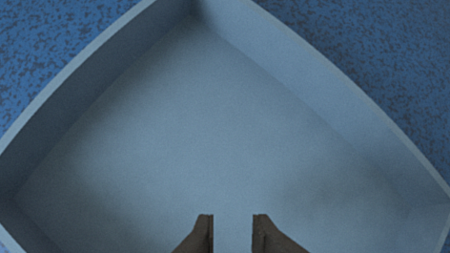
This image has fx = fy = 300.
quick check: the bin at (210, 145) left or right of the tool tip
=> left
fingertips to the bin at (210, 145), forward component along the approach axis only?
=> about 6.5cm
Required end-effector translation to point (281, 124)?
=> 4.3cm to the right, then 5.7cm up, then 7.9cm forward
